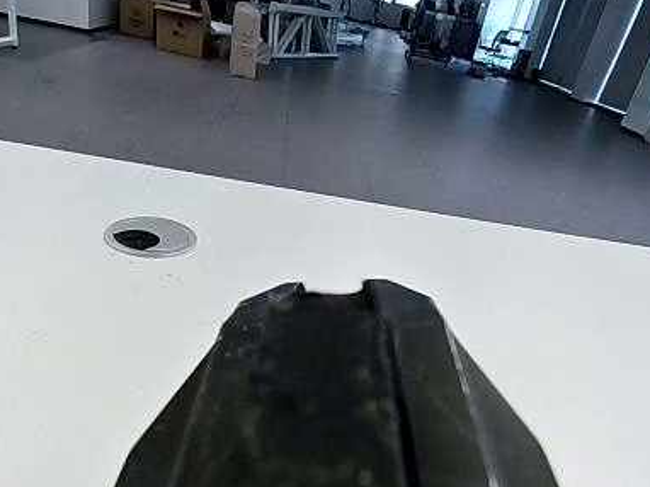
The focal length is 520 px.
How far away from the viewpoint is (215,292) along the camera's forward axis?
0.30m

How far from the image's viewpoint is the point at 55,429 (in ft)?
0.65

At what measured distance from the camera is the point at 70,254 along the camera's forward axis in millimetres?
308

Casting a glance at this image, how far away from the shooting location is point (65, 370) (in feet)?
0.74

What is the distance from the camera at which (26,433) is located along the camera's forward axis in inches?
7.64

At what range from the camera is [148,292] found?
28.7 centimetres

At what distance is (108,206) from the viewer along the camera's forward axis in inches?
14.47

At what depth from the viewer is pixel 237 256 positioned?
1.107 feet

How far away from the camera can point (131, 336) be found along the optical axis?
25.3 centimetres
